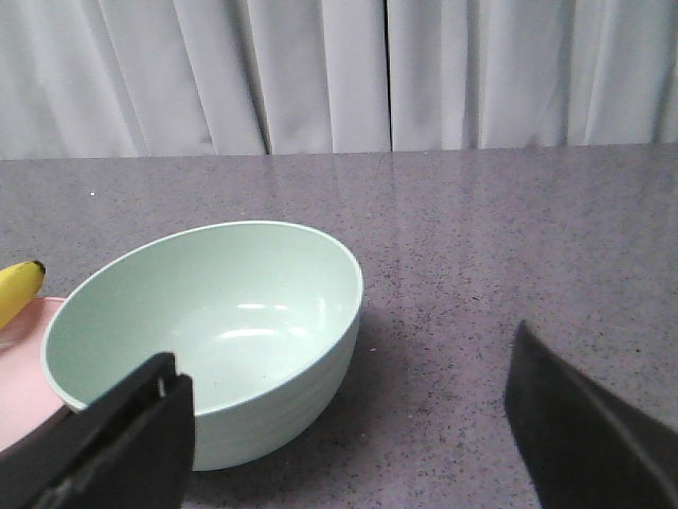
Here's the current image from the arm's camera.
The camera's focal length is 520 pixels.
in the image, relative to the pink plate at 29,402, is the bowl at 252,301 left or right?
Right.
In the picture, does the path from the bowl at 252,301 to the pink plate at 29,402 go down or up?
Down.
